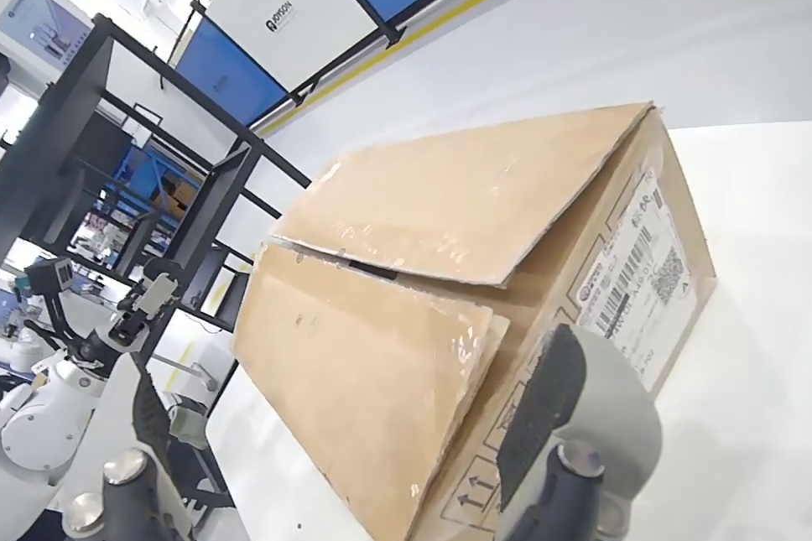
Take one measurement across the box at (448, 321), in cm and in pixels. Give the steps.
Actual span ≈ 26.1 cm
Endpoints: (311, 457), (658, 115)
Span in pixels = √((658 − 311)² + (457 − 115)²) = 487 px
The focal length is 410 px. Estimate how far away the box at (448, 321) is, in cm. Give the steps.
Depth = focal length × actual span / span in pixels = 410 × 26.1 / 487 = 22.0 cm
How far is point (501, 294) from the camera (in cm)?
19.7
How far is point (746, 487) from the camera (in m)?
0.209
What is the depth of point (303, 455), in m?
0.519
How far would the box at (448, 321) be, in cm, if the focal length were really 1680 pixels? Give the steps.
Depth = focal length × actual span / span in pixels = 1680 × 26.1 / 487 = 90.0 cm
